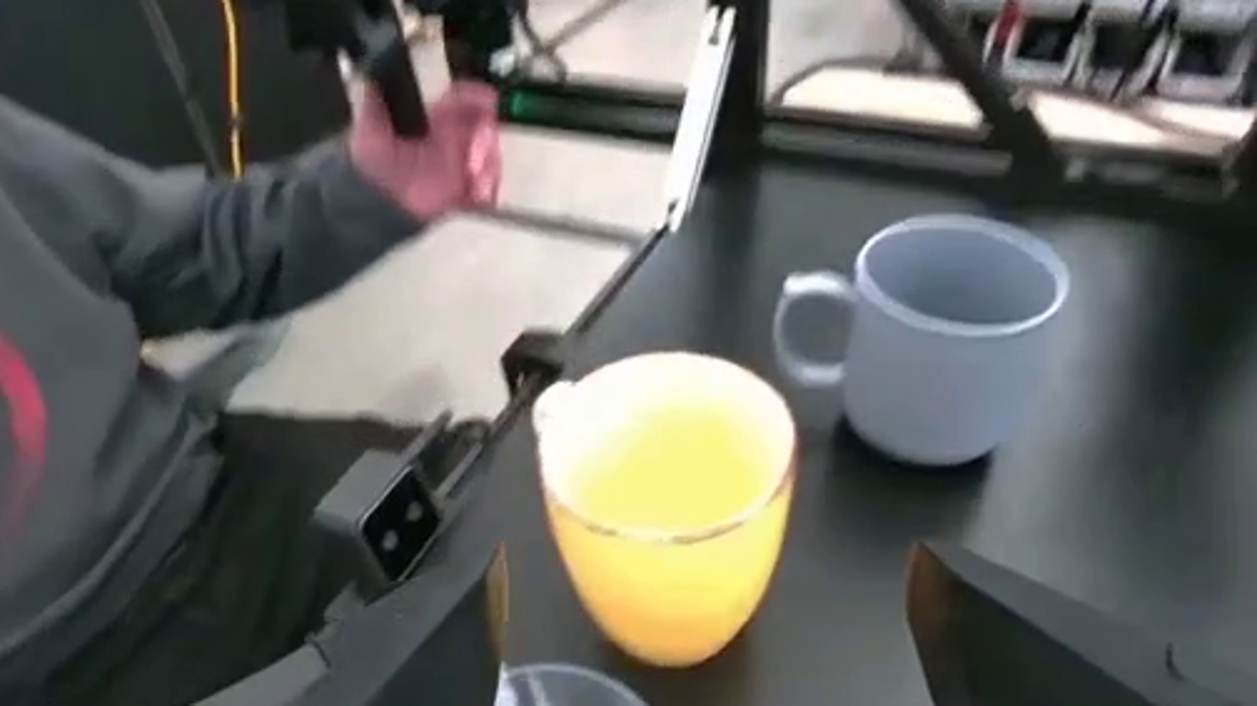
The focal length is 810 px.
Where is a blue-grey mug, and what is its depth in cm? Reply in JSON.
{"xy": [953, 298], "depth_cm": 37.8}
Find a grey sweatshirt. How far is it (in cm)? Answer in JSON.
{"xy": [21, 253], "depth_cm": 50.9}
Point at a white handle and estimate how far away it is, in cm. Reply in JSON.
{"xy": [814, 372], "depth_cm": 39.7}
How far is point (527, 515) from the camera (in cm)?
38.4
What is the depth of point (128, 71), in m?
2.038
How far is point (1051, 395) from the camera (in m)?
0.413
